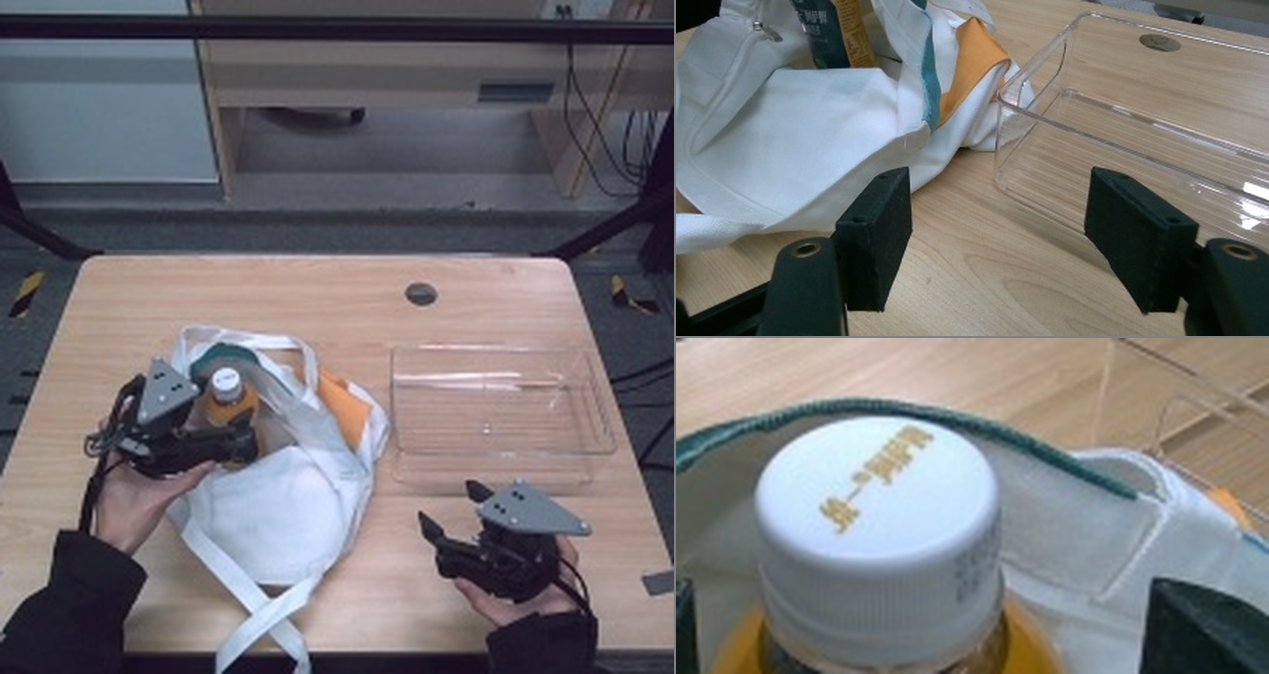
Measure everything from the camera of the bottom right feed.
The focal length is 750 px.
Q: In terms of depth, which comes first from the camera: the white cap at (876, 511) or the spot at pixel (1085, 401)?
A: The white cap at (876, 511).
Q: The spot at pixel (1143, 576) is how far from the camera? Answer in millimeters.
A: About 172 millimeters.
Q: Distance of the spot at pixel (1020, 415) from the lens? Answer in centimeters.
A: About 40.7 centimeters.
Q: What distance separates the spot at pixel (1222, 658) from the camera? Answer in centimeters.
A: About 8.6 centimeters.
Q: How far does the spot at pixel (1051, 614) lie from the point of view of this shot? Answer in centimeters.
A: About 16.8 centimeters.
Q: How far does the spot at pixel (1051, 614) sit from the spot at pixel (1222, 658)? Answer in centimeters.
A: About 8.3 centimeters.
